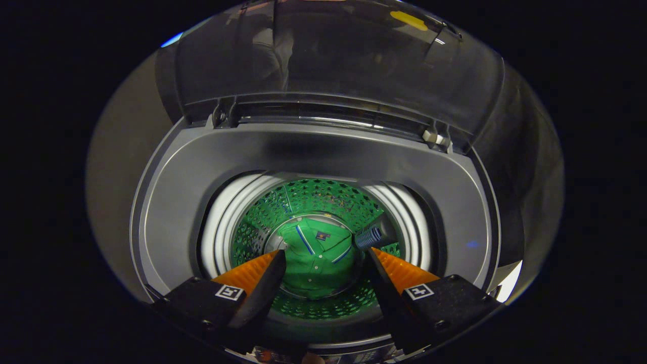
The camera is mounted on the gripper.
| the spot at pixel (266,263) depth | 11 centimetres |
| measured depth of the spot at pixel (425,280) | 8 centimetres |
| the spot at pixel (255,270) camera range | 10 centimetres |
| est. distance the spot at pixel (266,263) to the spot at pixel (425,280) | 12 centimetres |
